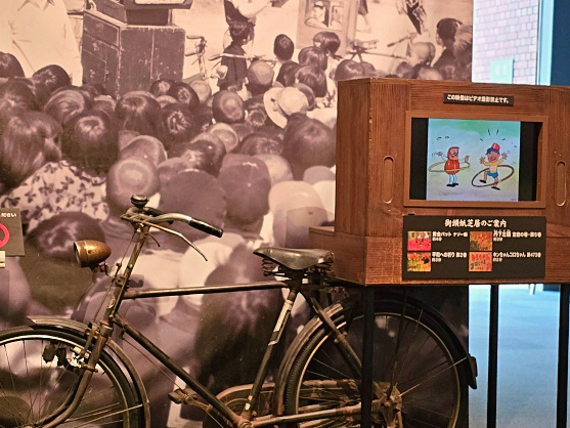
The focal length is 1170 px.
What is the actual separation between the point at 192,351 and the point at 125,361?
57 cm

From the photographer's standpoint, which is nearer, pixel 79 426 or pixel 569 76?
pixel 79 426

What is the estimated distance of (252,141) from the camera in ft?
14.8

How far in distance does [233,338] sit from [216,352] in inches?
3.4

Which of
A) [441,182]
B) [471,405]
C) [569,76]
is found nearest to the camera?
[441,182]

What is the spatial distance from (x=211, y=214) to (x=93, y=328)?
2.51ft

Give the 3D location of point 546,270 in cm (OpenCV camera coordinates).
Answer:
(92, 20, 410)

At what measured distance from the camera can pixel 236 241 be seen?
14.9ft

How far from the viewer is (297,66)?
454cm

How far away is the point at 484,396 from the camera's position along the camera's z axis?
629cm

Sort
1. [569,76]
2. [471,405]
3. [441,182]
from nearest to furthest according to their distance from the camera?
[441,182] → [471,405] → [569,76]

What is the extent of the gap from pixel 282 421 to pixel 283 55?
1383mm

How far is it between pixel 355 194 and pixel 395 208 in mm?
166

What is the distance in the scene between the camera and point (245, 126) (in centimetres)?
450

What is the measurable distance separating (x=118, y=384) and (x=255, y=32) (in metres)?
1.43

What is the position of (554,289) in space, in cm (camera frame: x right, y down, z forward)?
(251, 70, 1084)

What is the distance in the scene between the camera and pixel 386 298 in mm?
4453

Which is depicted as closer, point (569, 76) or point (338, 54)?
point (338, 54)

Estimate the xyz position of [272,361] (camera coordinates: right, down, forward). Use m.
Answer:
(-0.05, 0.56, 4.50)

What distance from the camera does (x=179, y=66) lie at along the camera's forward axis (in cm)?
441

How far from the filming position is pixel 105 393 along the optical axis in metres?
4.44

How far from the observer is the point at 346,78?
4.57 m

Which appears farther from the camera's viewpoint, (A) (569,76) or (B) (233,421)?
(A) (569,76)
